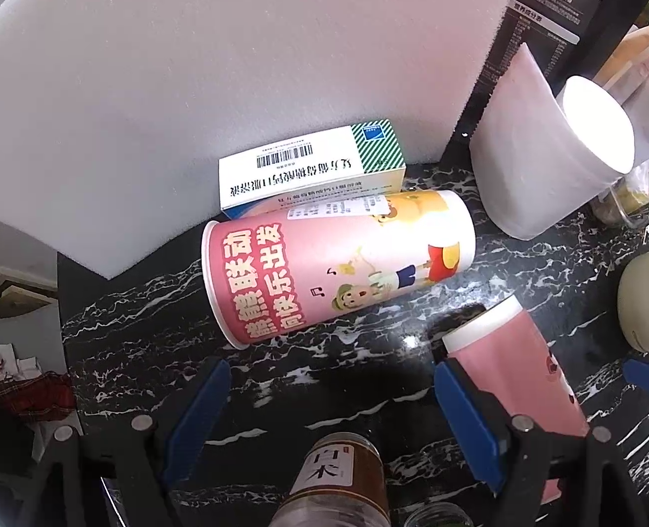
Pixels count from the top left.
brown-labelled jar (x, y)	(334,507)
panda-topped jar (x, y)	not in the image
